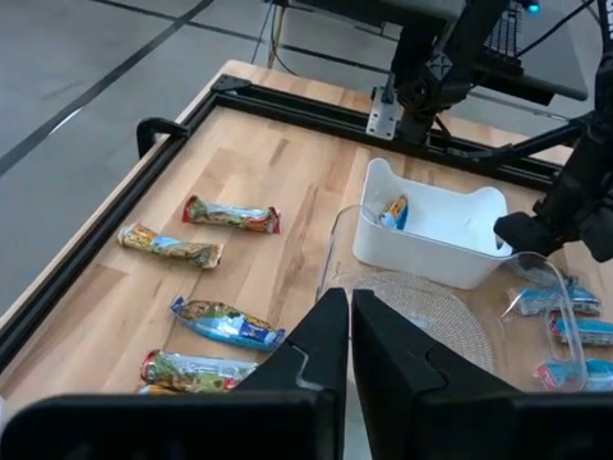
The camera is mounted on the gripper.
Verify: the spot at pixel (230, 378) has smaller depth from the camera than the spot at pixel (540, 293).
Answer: Yes
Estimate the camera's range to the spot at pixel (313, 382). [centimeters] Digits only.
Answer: 6.0
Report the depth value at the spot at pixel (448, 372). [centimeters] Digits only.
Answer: 6.3
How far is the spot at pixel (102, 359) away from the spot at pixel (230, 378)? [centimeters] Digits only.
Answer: 13.5
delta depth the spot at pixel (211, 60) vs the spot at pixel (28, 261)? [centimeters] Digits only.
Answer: 118.6
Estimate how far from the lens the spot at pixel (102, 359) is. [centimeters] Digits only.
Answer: 42.2
